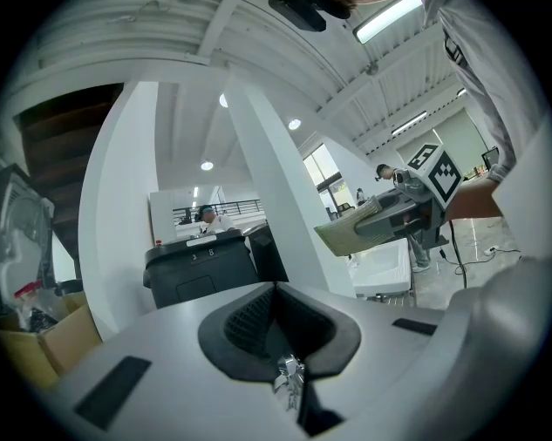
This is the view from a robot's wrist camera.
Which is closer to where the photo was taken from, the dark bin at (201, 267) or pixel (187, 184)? dark bin at (201, 267)
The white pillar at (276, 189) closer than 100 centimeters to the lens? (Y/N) Y
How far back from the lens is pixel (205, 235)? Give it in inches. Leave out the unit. 21.7
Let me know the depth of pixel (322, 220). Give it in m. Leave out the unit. 0.641
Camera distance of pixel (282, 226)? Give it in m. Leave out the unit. 0.670
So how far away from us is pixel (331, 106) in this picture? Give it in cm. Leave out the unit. 171.3
